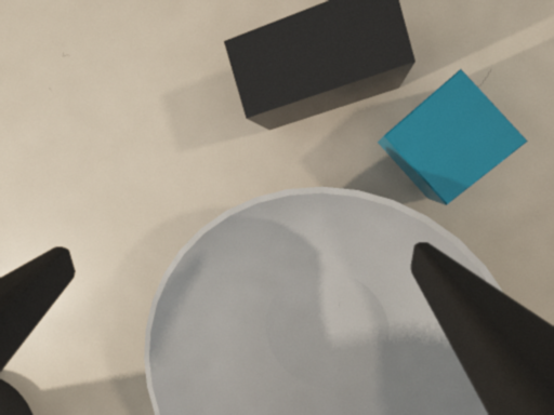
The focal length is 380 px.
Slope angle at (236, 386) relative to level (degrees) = 45 deg
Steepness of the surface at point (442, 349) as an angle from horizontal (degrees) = 45 deg
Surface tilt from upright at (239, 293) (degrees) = 53 deg
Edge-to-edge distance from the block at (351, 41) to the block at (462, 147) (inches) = 0.6 inches
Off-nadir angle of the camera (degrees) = 12 deg
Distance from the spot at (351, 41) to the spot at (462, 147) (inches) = 2.8 inches
